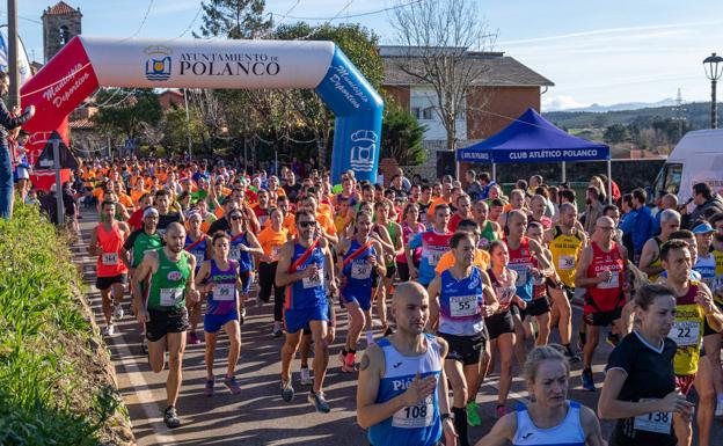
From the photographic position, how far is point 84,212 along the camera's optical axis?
3422 cm

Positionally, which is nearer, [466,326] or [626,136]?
[466,326]

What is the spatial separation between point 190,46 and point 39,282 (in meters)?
13.2

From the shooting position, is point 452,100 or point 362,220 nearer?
point 362,220

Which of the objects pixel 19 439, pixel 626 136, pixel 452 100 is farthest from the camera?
pixel 626 136

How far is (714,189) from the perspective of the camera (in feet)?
53.1

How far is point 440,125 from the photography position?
53.4 meters

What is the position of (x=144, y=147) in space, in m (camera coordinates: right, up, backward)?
(-17.49, 6.06, -72.69)

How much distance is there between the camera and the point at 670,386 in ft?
15.4

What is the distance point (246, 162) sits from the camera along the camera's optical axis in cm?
4659

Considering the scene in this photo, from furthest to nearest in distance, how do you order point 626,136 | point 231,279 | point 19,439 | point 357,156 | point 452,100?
point 626,136
point 452,100
point 357,156
point 231,279
point 19,439

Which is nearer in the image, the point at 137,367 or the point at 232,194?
the point at 137,367

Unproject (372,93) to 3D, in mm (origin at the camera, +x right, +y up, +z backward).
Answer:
(257, 3028, -21062)

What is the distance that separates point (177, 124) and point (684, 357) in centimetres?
5279

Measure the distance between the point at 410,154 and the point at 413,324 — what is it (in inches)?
1423

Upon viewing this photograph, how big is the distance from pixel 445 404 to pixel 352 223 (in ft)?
25.1

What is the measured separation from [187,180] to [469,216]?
7723mm

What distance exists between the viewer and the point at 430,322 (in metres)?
7.21

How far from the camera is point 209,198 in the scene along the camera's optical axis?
16.5 metres

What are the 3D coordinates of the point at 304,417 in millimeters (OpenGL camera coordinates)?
(-506, -1716, -7957)

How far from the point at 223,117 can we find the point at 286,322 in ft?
142

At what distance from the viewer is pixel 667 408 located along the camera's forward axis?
433 cm

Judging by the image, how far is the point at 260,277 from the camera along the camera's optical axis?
12.6 metres
